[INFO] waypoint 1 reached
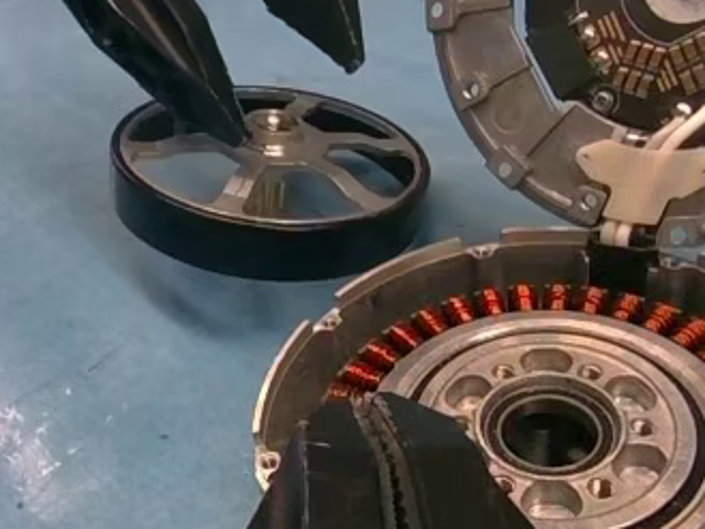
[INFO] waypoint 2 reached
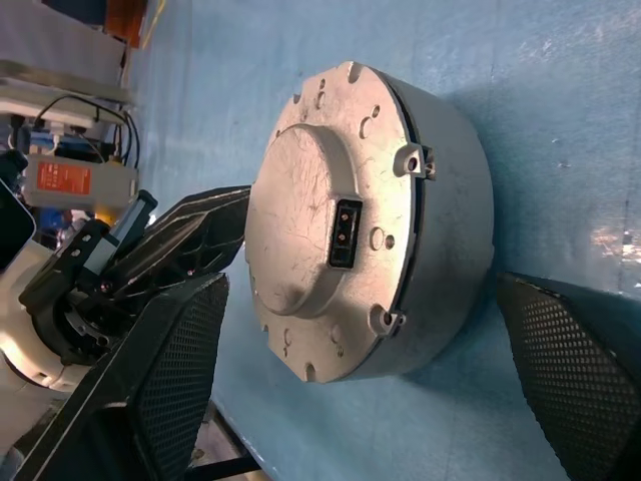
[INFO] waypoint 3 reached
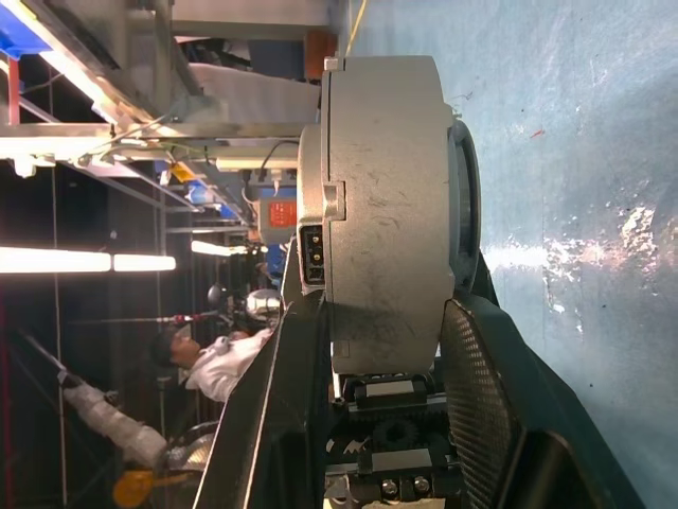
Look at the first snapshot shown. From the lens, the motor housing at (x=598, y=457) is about 14.0 cm away.
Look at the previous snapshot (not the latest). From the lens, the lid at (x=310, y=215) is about 10.5 cm away.
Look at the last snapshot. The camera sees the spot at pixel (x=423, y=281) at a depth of 8.8 cm.
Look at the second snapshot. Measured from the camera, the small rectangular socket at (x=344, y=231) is 9.7 cm away.
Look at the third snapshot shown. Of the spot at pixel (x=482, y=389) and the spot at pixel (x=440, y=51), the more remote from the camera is the spot at pixel (x=440, y=51).
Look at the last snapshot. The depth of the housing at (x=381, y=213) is 8.7 cm.
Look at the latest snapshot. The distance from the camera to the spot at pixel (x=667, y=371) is 14.3 cm.
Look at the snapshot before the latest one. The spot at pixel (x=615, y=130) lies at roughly 9.2 cm from the camera.
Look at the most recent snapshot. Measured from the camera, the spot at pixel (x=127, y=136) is 84.0 cm away.
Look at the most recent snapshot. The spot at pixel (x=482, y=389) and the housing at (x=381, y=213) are 3.8 cm apart.
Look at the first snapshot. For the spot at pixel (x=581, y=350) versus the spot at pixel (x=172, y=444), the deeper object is the spot at pixel (x=172, y=444).
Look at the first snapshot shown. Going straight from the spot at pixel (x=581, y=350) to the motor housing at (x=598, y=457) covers 2.2 cm.
